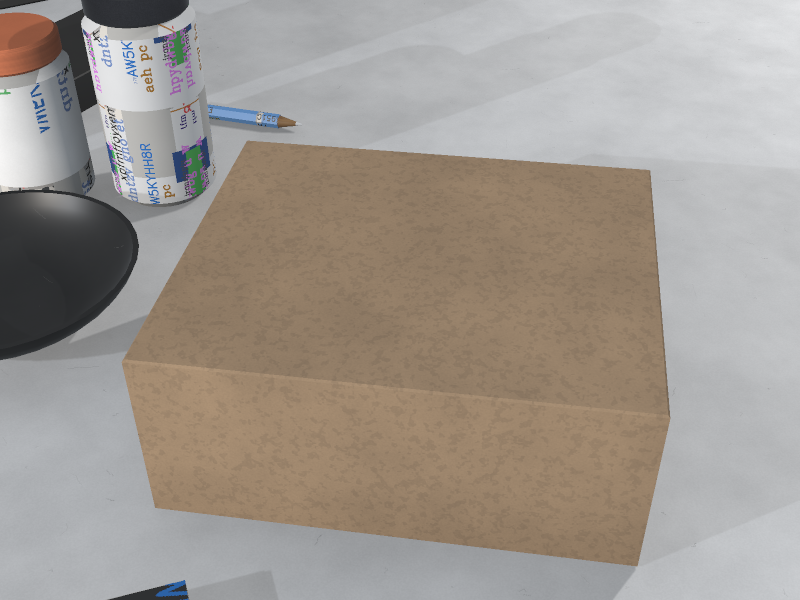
<question>What depth does the camera see the pencil at pixel (249, 117) at? Reply in plain English.</question>
<answer>In this image, the depth of the pencil at pixel (249, 117) is roughly 68.3 centimeters.</answer>
<question>What depth does the camera see the box at pixel (413, 352) at? Reply in plain English.</question>
<answer>In this image, the depth of the box at pixel (413, 352) is roughly 37.3 centimeters.</answer>
<question>What depth does the camera see the spot at (561, 337) at? Reply in plain English.</question>
<answer>In this image, the depth of the spot at (561, 337) is roughly 37.9 centimeters.</answer>
<question>What depth does the camera see the spot at (94, 255) at? Reply in plain English.</question>
<answer>In this image, the depth of the spot at (94, 255) is roughly 54.8 centimeters.</answer>
